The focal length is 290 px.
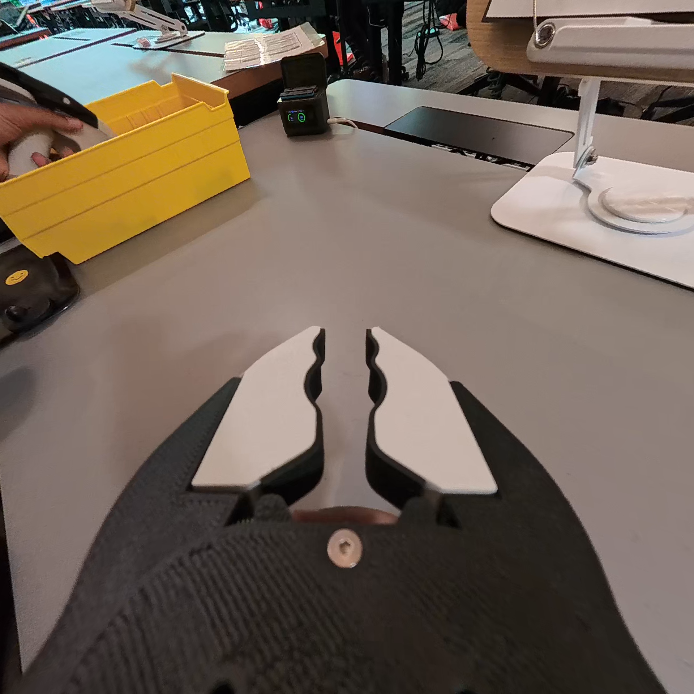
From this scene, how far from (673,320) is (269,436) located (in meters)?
0.298

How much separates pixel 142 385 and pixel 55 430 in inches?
2.88

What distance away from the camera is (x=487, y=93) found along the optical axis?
2.079m

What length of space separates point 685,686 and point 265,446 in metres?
0.205

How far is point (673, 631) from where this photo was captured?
0.130 metres

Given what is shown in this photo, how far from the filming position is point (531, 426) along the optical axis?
0.188 metres

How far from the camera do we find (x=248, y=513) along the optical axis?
0.064 m

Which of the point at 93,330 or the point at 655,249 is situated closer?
the point at 655,249

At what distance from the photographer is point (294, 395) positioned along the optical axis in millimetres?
89

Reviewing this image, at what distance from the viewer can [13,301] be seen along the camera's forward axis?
0.331 metres

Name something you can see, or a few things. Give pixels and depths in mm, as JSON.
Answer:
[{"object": "yellow smiley sticker", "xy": [17, 278], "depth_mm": 360}, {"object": "grey table", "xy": [338, 244], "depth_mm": 324}, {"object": "small screen", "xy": [304, 113], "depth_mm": 477}]

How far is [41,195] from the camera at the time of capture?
1.018ft

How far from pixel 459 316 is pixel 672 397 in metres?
0.140

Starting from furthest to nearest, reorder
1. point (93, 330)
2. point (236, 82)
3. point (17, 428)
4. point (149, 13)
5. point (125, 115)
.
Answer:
1. point (149, 13)
2. point (236, 82)
3. point (125, 115)
4. point (93, 330)
5. point (17, 428)

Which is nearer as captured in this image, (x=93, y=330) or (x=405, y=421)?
(x=405, y=421)

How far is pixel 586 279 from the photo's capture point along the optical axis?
247 millimetres

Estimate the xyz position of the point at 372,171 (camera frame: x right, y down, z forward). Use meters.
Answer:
(0.035, -0.244, 0.404)

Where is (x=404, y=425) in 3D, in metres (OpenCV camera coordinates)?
(0.016, 0.021, 0.079)
